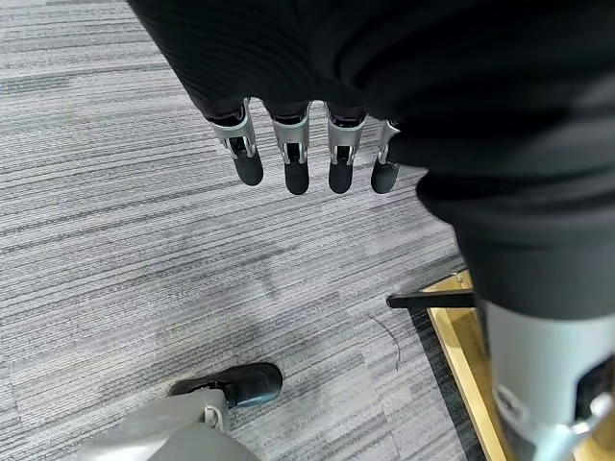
lens-to-point at [158, 74] distance:
24.0 in.
estimated depth of the point at [463, 431]:
24.8 in.
range to the point at [427, 392]:
24.7 in.
camera-to-point at [62, 382] distance:
18.2 in.
the point at [385, 420] camera depth:
23.3 in.
the point at [276, 332] depth estimate:
22.3 in.
depth to the point at [209, 148]:
23.8 in.
